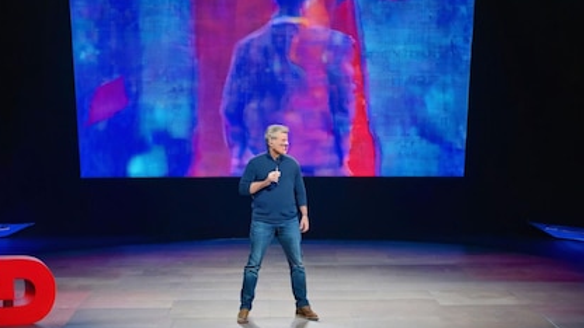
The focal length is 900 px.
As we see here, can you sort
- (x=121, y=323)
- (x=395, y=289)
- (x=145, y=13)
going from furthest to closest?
(x=145, y=13) > (x=395, y=289) > (x=121, y=323)

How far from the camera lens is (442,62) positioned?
1052cm

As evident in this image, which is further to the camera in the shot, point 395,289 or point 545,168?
point 545,168

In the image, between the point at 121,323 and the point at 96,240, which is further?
the point at 96,240

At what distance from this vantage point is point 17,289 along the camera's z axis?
8018 millimetres

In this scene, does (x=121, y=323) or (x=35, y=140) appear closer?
(x=121, y=323)

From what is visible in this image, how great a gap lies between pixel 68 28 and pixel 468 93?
486cm

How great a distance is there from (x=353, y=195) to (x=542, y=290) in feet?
12.5

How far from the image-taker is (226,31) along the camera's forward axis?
10501 mm

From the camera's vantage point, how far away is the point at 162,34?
1044 centimetres

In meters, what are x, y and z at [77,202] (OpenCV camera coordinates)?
(-2.68, 0.48, 11.16)

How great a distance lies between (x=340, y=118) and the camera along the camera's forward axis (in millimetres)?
10547

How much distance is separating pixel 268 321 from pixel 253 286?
29 centimetres

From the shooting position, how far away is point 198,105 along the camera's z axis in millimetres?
10552

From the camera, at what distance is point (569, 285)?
8.09 meters

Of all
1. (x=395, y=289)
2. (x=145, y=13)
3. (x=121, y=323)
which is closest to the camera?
(x=121, y=323)

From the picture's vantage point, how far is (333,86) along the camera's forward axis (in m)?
10.5

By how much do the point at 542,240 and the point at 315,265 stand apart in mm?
3293

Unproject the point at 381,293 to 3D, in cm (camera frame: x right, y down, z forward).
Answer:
(76, 111, 770)

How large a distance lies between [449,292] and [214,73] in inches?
165

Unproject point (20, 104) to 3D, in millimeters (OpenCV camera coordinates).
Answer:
(-3323, -730, 10910)

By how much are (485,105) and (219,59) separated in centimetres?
332

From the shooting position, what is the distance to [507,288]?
796 centimetres
